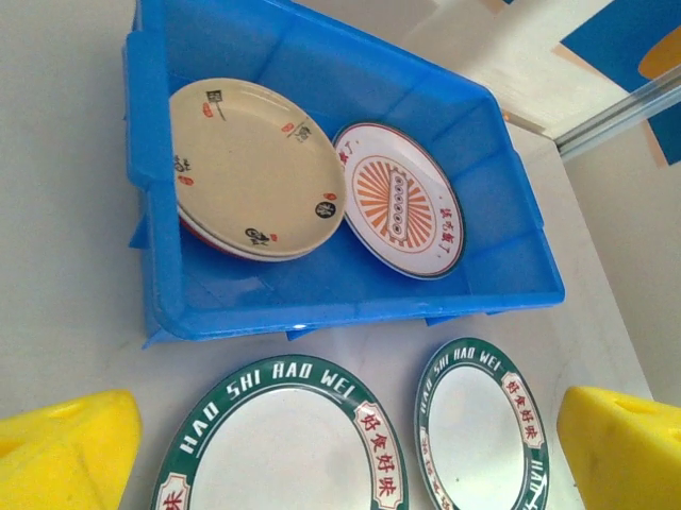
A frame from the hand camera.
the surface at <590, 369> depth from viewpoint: 56 cm
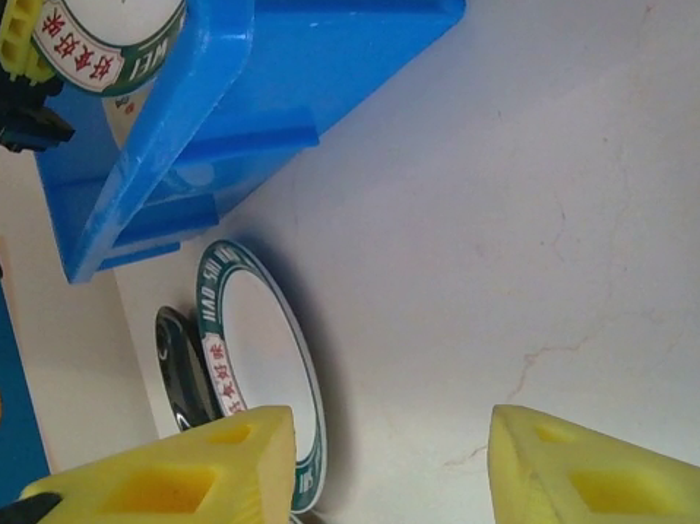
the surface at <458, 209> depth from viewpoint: 21 cm
